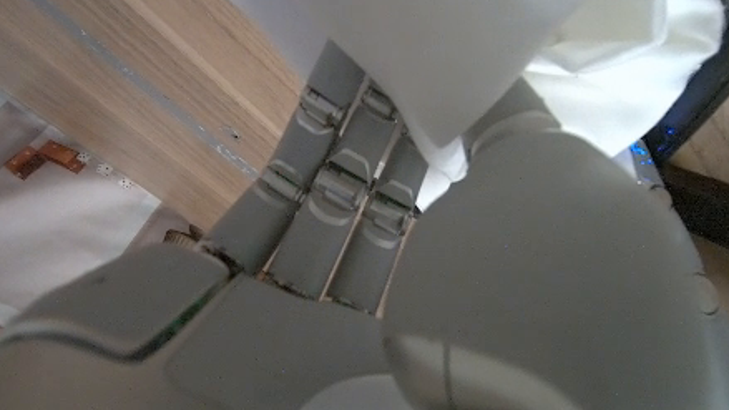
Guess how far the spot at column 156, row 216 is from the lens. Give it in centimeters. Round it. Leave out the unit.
51
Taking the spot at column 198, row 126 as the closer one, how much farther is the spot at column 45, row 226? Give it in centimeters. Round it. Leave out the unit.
18
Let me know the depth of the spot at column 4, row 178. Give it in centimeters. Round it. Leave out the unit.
43
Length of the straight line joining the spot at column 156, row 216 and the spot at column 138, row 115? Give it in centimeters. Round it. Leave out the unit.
25
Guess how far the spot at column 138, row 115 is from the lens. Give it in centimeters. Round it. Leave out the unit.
30
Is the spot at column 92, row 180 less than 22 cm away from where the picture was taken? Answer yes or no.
No
